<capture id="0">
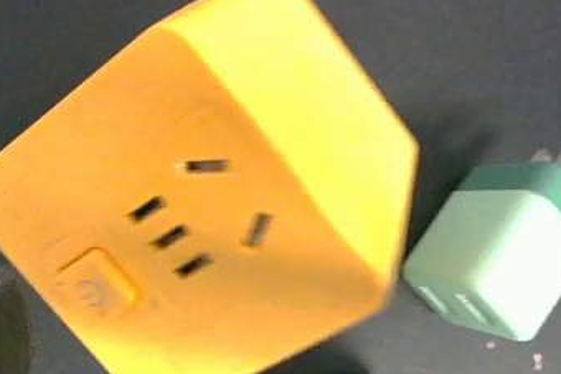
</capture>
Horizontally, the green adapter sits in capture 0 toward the right.
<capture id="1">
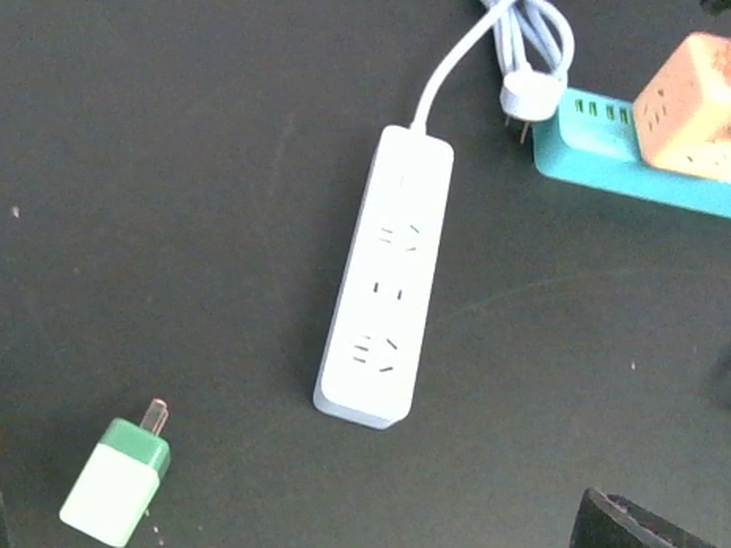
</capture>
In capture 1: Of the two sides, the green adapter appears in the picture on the left.
